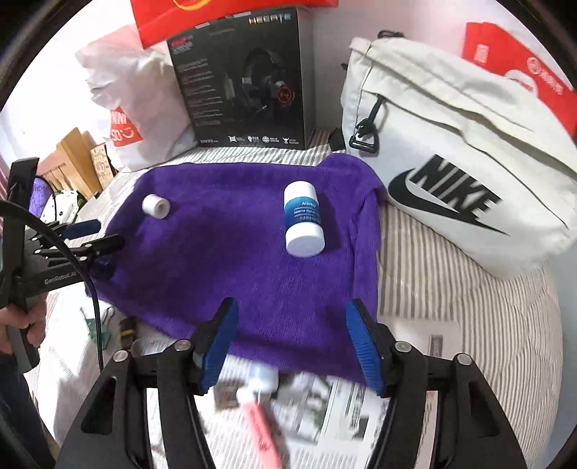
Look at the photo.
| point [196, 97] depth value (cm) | 28.2 |
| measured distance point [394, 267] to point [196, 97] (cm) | 38.2 |
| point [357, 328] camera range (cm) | 9.5 |
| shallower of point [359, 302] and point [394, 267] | point [359, 302] |
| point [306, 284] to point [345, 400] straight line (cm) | 11.1 |
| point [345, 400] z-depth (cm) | 14.4 |
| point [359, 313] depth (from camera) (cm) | 9.8 |
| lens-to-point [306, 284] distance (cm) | 20.2 |
